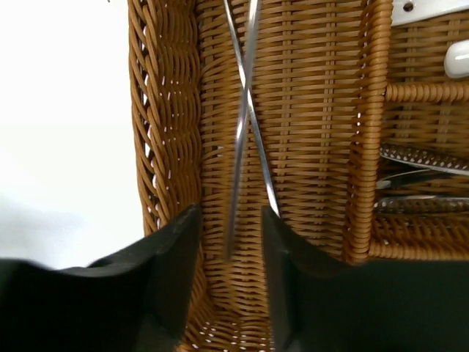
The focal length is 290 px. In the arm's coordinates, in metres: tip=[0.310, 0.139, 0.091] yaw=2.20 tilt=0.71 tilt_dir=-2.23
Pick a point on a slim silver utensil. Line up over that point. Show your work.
Slim silver utensil: pixel (250, 70)
Where the gripper would land: (255, 182)
Offset right in the image ≈ -0.003 m
Offset up in the image ≈ 0.079 m
Image right, in the arm's axes = (cos(yaw), sin(yaw)) = (cos(2.20), sin(2.20)) = (-0.589, 0.808)
Image up, in the arm's axes = (-sin(yaw), cos(yaw)) = (-0.808, -0.589)
Move = offset right × image right + offset up × image up = -0.003 × (-0.589, 0.808) + 0.079 × (-0.808, -0.589) = (-0.062, -0.049) m
Target = tip + move = (0.310, 0.139) + (-0.062, -0.049) = (0.248, 0.090) m
Distance to move = √((-0.062)² + (-0.049)²) = 0.079 m
Already lined up (within 0.02 m)? 0.079 ≥ 0.02, so no
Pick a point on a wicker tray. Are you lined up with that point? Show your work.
Wicker tray: pixel (323, 100)
Where the gripper would land: (255, 182)
Offset right in the image ≈ 0.046 m
Offset up in the image ≈ 0.058 m
Image right, in the arm's axes = (cos(yaw), sin(yaw)) = (cos(2.20), sin(2.20)) = (-0.589, 0.808)
Image up, in the arm's axes = (-sin(yaw), cos(yaw)) = (-0.808, -0.589)
Move = offset right × image right + offset up × image up = 0.046 × (-0.589, 0.808) + 0.058 × (-0.808, -0.589) = (-0.074, 0.003) m
Target = tip + move = (0.310, 0.139) + (-0.074, 0.003) = (0.236, 0.142) m
Distance to move = √((-0.074)² + 0.003²) = 0.074 m
Lined up (within 0.02 m)? 0.074 ≥ 0.02, so no
